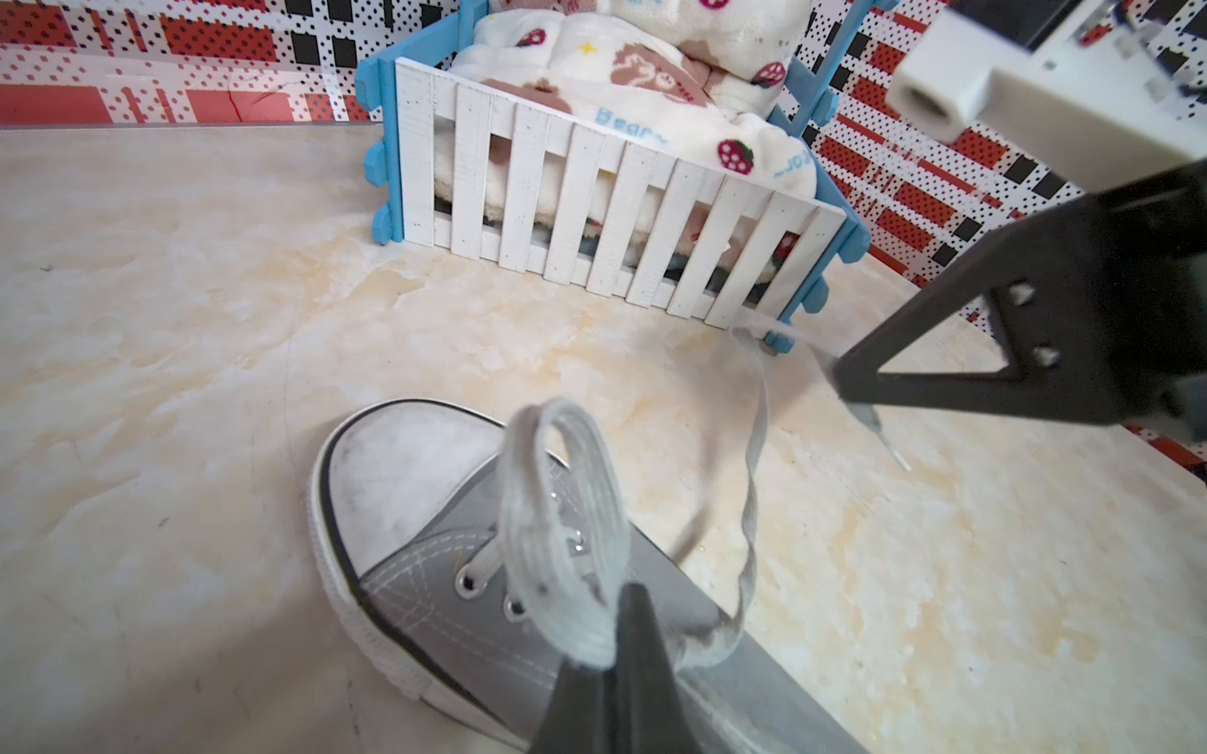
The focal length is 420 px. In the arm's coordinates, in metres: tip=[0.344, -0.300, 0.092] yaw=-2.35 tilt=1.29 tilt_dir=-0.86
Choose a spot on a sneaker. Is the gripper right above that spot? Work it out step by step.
Sneaker: at (446, 592)
Going straight down, the gripper lands at: (549, 699)
Error right in the image ≈ -0.040 m
Error up in the image ≈ 0.016 m
Image right, in the arm's axes = (cos(yaw), sin(yaw)) = (cos(-2.35), sin(-2.35)) = (-0.703, -0.711)
Image up, in the arm's axes = (-sin(yaw), cos(yaw)) = (0.711, -0.703)
Move = error right · image right + error up · image up = -0.040 · (-0.703, -0.711) + 0.016 · (0.711, -0.703) = (0.039, 0.017) m
Goal = tip + move = (0.344, -0.300) + (0.039, 0.017) = (0.383, -0.283) m
Length of the move = √(0.039² + 0.017²) = 0.043 m
Lined up (within 0.02 m)? 0.043 ≥ 0.02, so no
